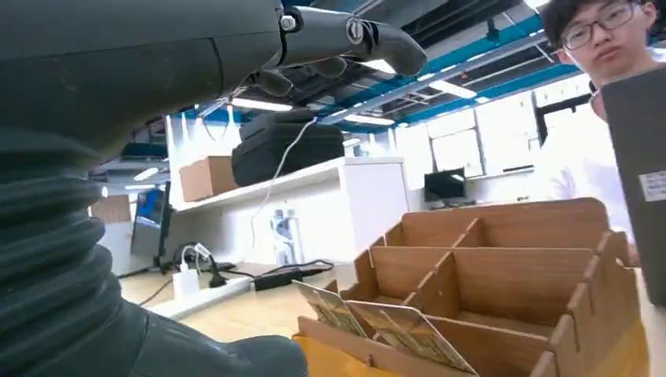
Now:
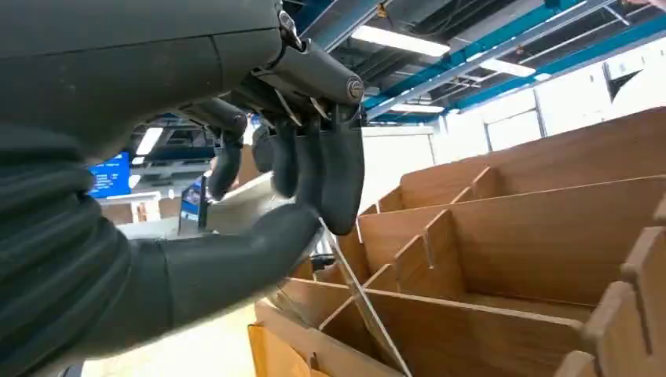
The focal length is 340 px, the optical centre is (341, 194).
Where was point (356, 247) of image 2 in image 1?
[368, 271]
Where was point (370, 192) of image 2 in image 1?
[352, 214]
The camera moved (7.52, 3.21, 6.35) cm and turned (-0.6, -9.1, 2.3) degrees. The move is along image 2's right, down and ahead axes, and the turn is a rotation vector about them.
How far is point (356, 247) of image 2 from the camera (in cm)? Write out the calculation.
In image 1: (368, 271)
Lens distortion: small
With the camera's turn undone = (368, 271) rotated by (0.6, 9.1, -2.3) degrees = (426, 267)
Shift in x = 426 - 356 = 70 px
Pixels from centre = 426 - 341 = 85 px
Depth = (focal length * move right - pixels from centre * move ahead) / shift = (340 * 7.52 - 85 * 6.35) / 70 = (2556.8 - 539.75) / 70 = 2017.05 / 70 = 28.8 cm
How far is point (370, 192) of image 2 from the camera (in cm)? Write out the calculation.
In image 1: (352, 214)
Lens distortion: small
With the camera's turn undone = (352, 214) rotated by (0.6, 9.1, -2.3) degrees = (408, 209)
Shift in x = 408 - 370 = 38 px
Pixels from centre = 408 - 341 = 67 px
Depth = (focal length * move right - pixels from centre * move ahead) / shift = (340 * 7.52 - 67 * 6.35) / 38 = (2556.8 - 425.45) / 38 = 2131.35 / 38 = 56.1 cm
